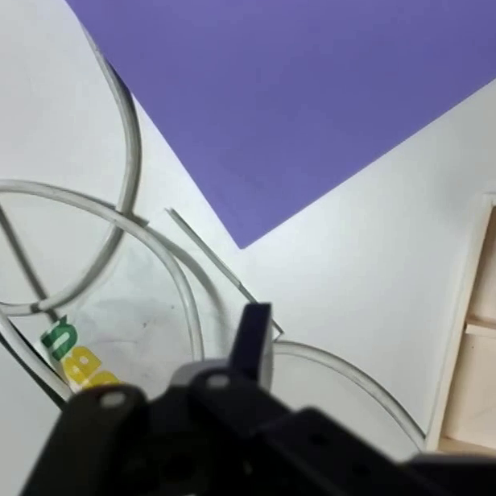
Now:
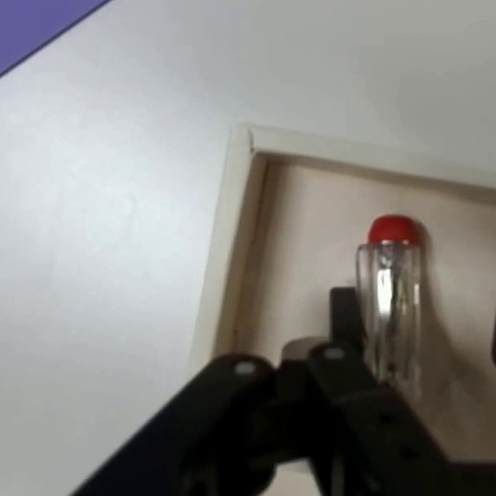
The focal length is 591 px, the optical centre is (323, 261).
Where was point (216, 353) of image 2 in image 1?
[467, 287]
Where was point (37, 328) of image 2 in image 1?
[379, 276]
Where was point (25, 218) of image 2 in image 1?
[375, 226]
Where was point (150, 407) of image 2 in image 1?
[431, 313]
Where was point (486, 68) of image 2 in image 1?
out of view
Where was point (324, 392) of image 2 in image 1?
on the gripper
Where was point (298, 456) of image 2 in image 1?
on the gripper
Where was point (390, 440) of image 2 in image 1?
on the gripper
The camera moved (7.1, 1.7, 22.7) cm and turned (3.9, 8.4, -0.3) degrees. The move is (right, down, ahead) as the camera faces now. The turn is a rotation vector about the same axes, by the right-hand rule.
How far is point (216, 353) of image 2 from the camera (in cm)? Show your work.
Match in image 1: (467, 287)
Lens distortion: small
Without the rotation = (467, 287) rotated by (-3.9, -8.4, 0.3) degrees = (378, 327)
Shift in x = 378 - 216 = 162 px
Pixels from centre = 378 - 323 = 55 px
Depth = (focal length · move right - pixels from centre · move ahead) / shift = (591 · 7.1 - 55 · 22.7) / 162 = (4196.1 - 1248.5) / 162 = 2947.6 / 162 = 18.2 cm
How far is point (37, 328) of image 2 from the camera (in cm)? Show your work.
Match in image 1: (379, 276)
Lens distortion: small
Without the rotation = (379, 276) rotated by (-3.9, -8.4, 0.3) degrees = (292, 316)
Shift in x = 292 - 37 = 255 px
Pixels from centre = 292 - 323 = -31 px
Depth = (focal length · move right - pixels from centre · move ahead) / shift = (591 · 7.1 - (-31) · 22.7) / 255 = (4196.1 - (-703.7)) / 255 = 4899.8 / 255 = 19.2 cm
